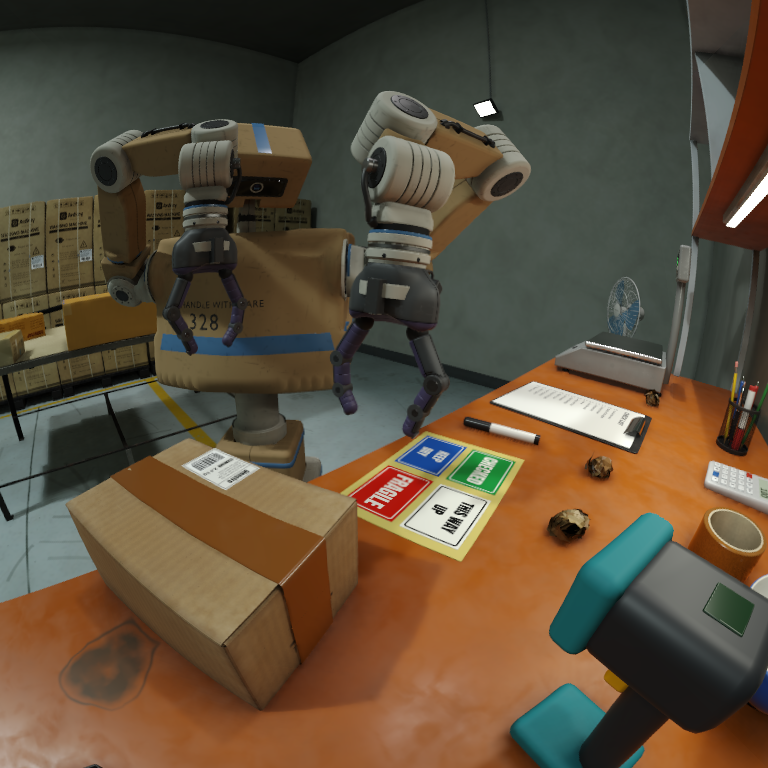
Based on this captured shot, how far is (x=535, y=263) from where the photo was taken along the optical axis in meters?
2.90

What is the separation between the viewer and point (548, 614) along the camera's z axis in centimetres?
25.5

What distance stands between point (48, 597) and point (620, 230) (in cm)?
335.5

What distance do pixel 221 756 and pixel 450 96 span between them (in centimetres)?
431.1

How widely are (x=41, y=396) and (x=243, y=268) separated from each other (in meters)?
4.02

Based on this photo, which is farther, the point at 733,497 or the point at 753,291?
the point at 753,291

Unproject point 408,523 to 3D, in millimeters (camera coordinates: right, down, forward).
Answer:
(27, 152, 381)

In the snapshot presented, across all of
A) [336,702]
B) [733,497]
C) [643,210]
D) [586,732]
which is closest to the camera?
[586,732]

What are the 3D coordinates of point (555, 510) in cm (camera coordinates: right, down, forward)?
(21.0, 15.5, 39.9)

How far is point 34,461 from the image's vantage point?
1679 mm

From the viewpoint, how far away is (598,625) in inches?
4.21

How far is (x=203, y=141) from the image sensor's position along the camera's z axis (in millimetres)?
378

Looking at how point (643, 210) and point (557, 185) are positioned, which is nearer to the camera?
point (643, 210)

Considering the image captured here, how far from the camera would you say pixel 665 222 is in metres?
2.04

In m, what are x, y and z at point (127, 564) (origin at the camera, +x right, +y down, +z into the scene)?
(-0.161, 0.113, 0.173)

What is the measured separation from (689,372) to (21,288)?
5829 mm

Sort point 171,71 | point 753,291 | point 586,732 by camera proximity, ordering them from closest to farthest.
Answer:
point 586,732
point 753,291
point 171,71

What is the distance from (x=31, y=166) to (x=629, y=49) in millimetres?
6086

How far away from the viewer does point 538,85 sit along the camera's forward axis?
7.655ft

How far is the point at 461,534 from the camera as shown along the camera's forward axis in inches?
14.32

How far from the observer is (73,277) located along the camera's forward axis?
2.57m

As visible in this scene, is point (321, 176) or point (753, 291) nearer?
point (753, 291)

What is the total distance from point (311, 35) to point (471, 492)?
19.528 feet
